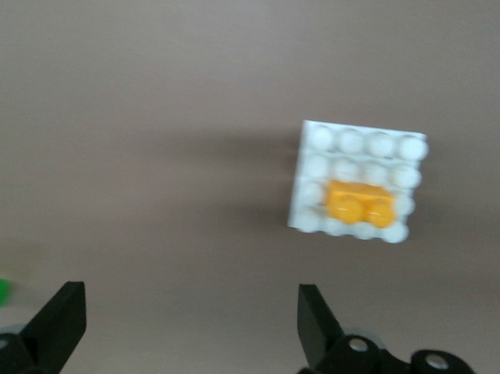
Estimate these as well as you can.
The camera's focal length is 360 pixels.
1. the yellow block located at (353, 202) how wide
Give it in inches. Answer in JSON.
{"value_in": 1.6}
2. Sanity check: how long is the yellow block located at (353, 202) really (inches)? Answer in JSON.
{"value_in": 2.5}
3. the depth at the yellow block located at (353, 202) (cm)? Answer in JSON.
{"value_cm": 36.6}
